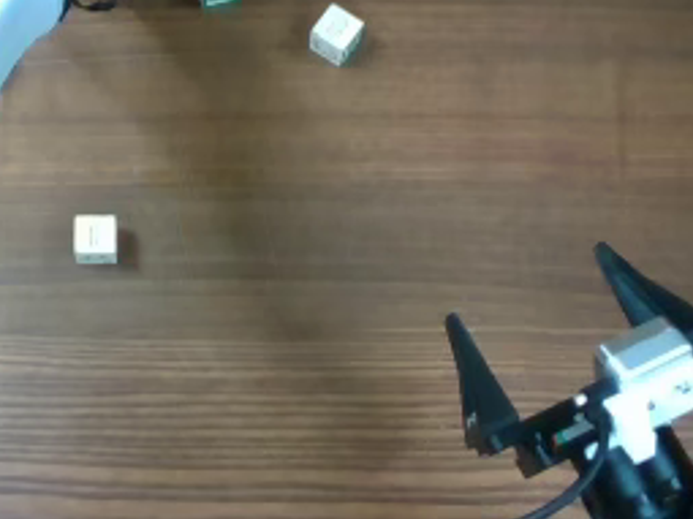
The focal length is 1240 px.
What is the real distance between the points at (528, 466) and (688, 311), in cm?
12.3
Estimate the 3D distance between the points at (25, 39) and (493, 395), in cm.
33.2
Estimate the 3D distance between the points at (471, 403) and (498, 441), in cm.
5.8
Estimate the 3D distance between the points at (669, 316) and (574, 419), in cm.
8.1
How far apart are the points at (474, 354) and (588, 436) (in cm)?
7.6
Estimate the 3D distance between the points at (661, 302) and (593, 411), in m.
0.076
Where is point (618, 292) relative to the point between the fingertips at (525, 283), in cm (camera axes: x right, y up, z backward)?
5.6, -0.5, -0.4
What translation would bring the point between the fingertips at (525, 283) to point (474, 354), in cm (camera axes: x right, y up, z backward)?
-3.7, -3.9, 2.7
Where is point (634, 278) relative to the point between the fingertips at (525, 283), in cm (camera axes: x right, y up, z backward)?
5.5, 0.4, 2.4
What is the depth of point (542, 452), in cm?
66.8
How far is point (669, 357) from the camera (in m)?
0.711
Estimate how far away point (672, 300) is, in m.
0.692
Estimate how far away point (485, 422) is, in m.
0.677
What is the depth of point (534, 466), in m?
0.691
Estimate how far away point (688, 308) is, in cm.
68.6
